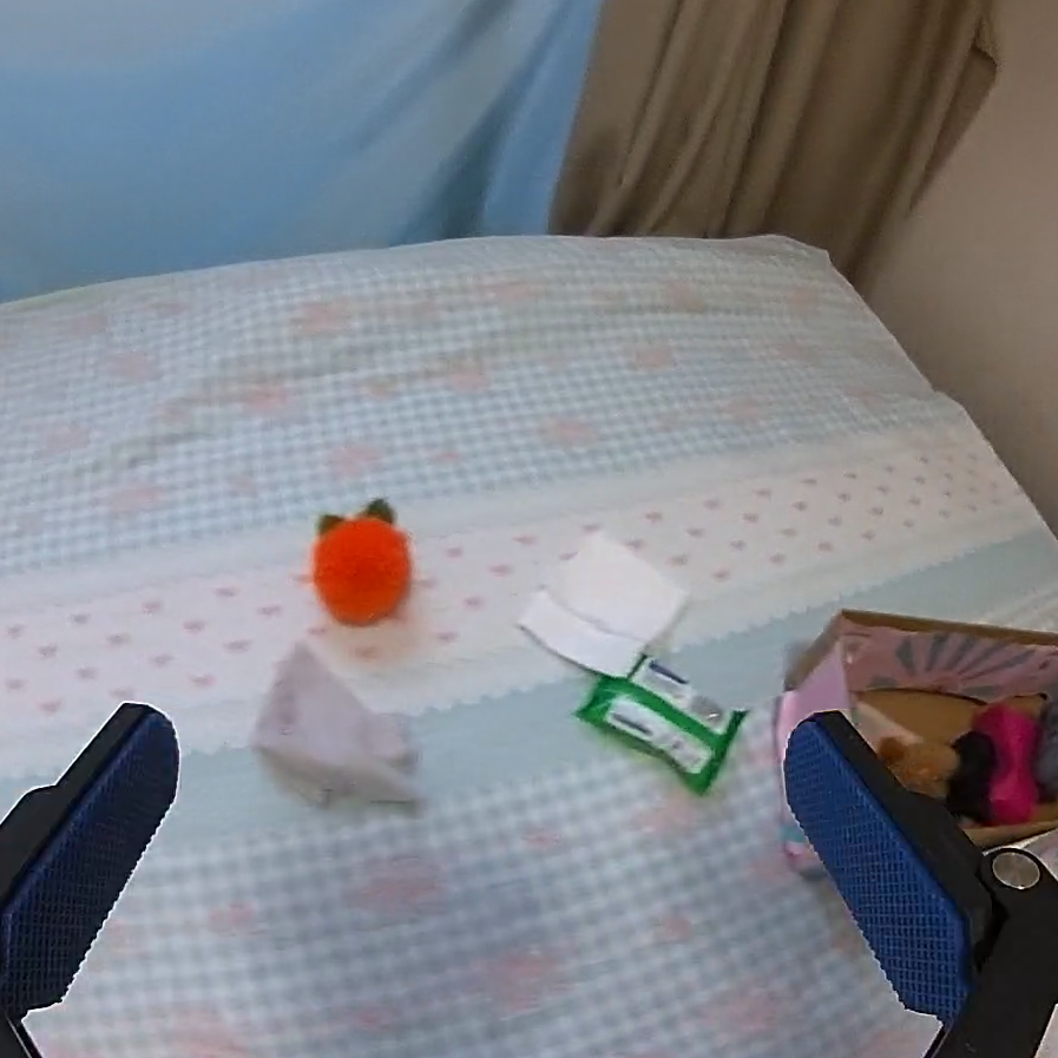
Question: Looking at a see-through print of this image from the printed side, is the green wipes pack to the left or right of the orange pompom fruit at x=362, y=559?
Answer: right

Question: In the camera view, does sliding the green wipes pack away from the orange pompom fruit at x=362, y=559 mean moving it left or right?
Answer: right

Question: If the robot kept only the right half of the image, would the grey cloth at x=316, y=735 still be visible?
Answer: no

